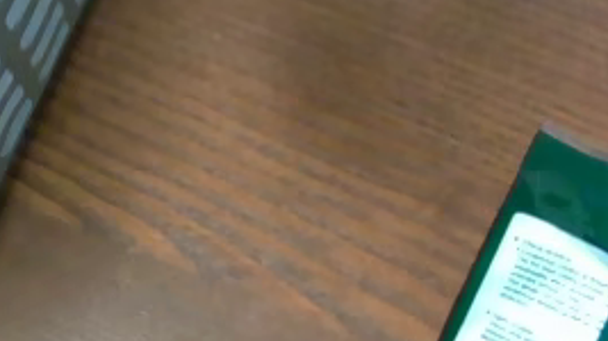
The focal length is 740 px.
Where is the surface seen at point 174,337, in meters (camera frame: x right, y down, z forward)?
(-0.060, 0.077, 0.332)

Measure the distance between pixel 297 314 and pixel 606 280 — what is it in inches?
5.21

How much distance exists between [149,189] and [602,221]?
202 mm

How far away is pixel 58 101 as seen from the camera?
34.7 centimetres

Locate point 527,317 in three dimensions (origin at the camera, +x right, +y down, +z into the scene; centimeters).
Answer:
(9.4, 6.4, 33.9)

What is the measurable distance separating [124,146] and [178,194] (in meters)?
0.04

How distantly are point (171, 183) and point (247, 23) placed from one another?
0.09 meters

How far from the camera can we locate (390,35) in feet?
1.21

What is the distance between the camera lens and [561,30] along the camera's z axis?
375mm

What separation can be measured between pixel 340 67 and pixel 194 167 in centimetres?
8.3

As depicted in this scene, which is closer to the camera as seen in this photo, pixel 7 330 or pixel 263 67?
pixel 7 330

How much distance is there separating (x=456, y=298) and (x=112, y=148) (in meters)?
0.17

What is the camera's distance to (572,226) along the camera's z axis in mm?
353

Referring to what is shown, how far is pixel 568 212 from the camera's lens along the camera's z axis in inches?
13.95

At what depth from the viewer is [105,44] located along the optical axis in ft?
1.16

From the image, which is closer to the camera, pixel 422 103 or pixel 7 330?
pixel 7 330

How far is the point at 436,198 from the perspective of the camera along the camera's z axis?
1.163ft

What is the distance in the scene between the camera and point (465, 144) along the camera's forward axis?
360 mm

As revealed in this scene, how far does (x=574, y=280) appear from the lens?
0.34m

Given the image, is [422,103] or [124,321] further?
[422,103]

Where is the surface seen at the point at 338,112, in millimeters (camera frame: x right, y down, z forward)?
(14, -27, 358)
